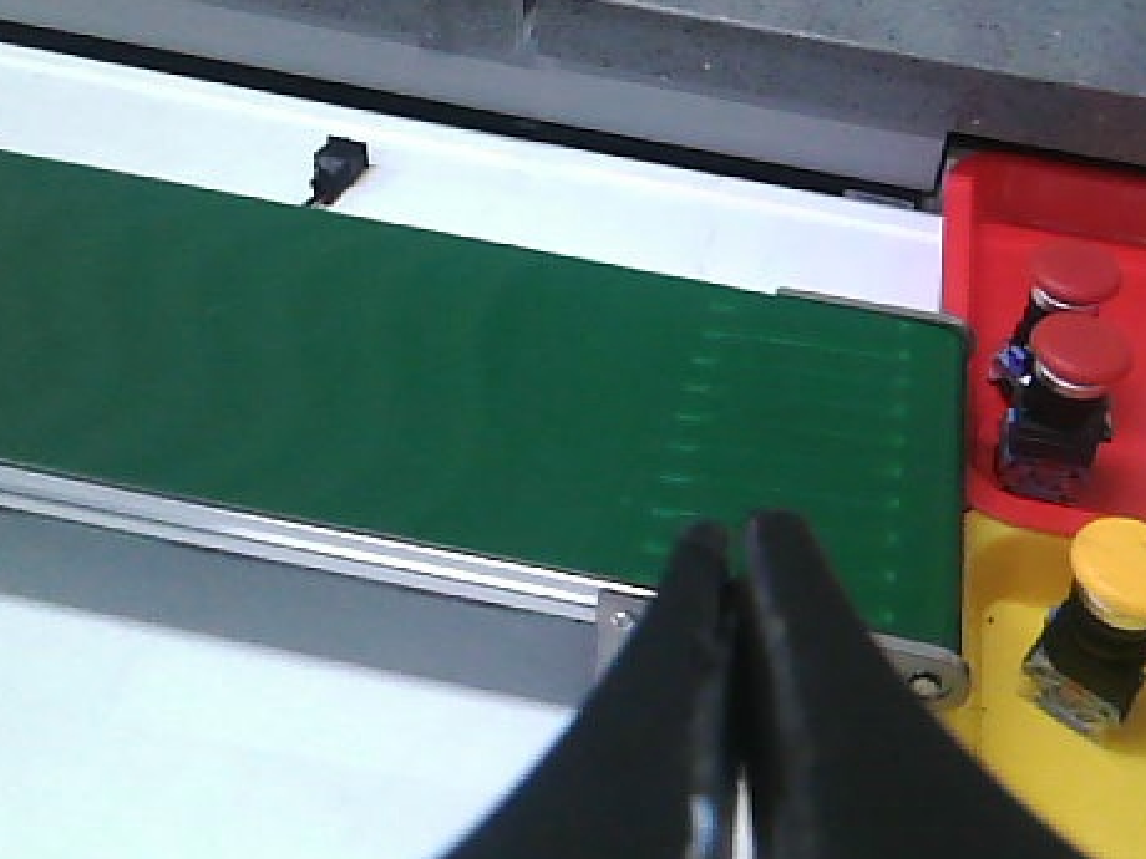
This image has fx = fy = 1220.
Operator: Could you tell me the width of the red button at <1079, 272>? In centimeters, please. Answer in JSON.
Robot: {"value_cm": 3.6}
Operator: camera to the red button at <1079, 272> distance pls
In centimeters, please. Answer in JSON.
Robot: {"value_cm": 49.8}
